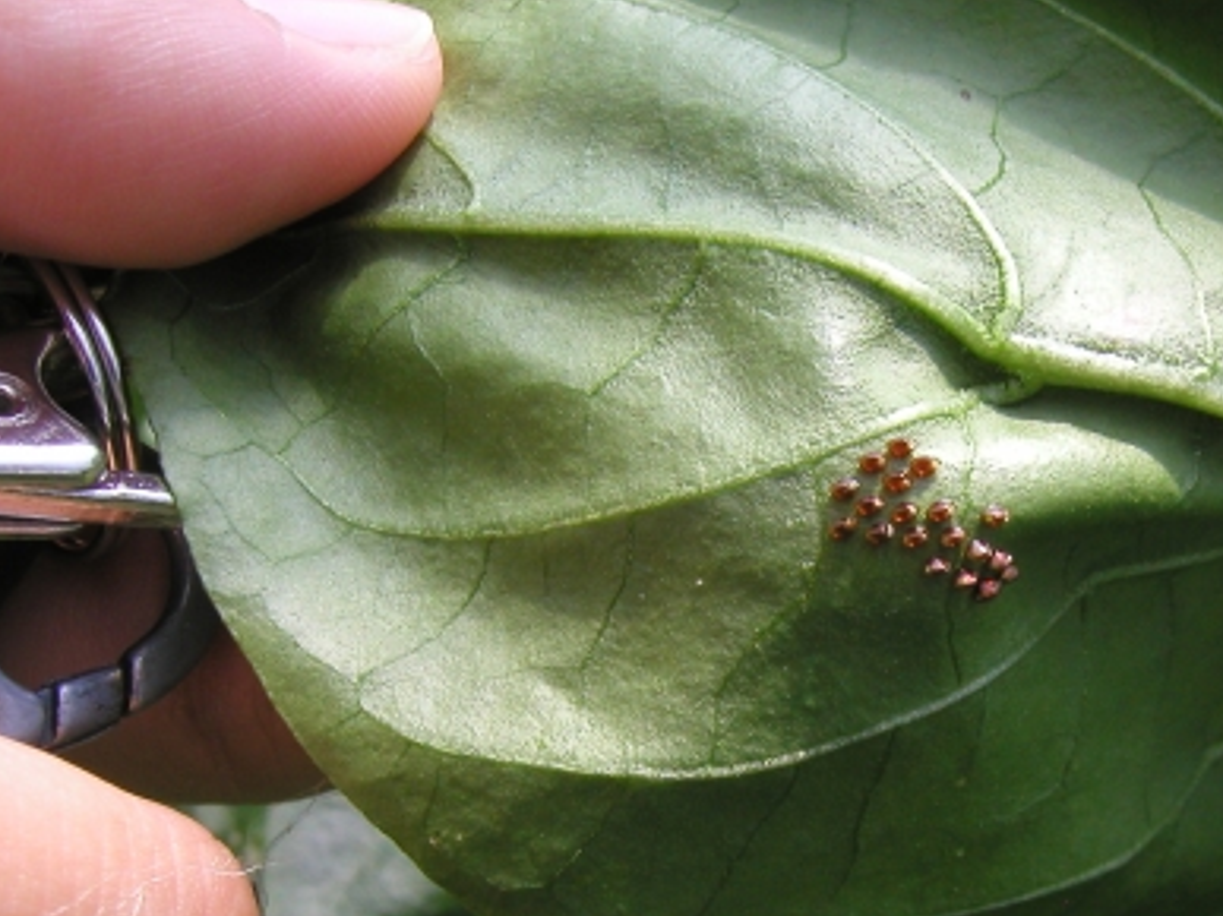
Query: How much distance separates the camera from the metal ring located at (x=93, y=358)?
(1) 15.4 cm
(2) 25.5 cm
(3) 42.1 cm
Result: 1
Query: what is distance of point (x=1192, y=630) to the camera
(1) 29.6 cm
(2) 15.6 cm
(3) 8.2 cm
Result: 2
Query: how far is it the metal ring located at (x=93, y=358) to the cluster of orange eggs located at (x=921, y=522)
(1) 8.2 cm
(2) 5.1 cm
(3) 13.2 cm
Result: 2
